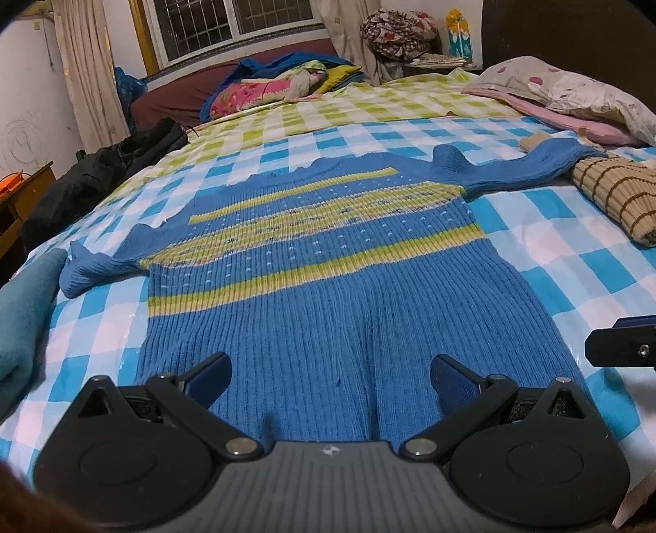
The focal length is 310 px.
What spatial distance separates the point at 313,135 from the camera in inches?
23.62

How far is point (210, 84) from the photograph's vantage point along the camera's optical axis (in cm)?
165.6

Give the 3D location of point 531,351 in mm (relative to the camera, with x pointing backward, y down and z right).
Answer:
(-166, 43, 131)

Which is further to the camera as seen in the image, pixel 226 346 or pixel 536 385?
pixel 226 346

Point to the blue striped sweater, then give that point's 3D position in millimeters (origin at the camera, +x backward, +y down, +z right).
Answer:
[328, 312], at (-222, 20, -2)

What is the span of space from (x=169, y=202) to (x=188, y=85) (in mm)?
1890

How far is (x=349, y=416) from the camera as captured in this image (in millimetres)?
162

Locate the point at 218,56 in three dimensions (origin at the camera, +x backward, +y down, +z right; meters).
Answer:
(-1.678, -1.689, -0.829)

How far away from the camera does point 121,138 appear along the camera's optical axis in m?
1.691

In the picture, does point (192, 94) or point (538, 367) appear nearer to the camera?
point (538, 367)

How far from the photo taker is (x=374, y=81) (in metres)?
1.713

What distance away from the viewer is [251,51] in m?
1.687

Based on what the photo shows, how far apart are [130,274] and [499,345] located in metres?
0.369

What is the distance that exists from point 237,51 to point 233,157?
1.858m

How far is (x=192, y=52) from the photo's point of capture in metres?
1.717

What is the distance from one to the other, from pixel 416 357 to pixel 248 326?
0.411 ft

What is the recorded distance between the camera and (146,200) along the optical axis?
1.684 feet
